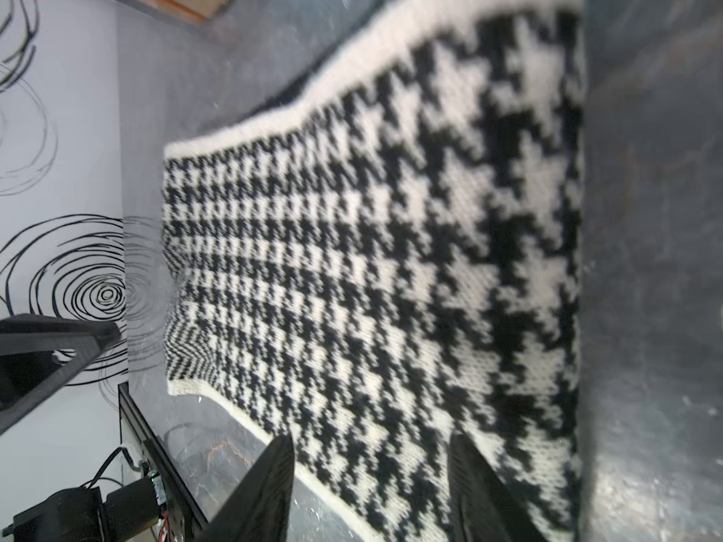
What's the depth to pixel [209, 83]? Use millimetres. Format: JSON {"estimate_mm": 321}
How far into the scene is pixel [206, 308], counting from the camera? Use millimetres. Format: JSON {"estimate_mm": 281}
Of pixel [176, 76] and pixel [400, 290], which lies nearer to the camera? Format: JSON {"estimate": "pixel [400, 290]"}
does pixel [521, 208] sit further than 200 millimetres away from the lens
Format: JSON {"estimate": false}
What is the distance between the camera and pixel [594, 309]? Use millimetres. Format: JSON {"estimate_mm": 113}
I'd like the distance from the camera to pixel [691, 58]. Use millimetres. Format: JSON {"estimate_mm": 92}
Tell me the distance between pixel [691, 58] and pixel [176, 76]. Use millimetres. Format: JSON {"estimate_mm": 457}
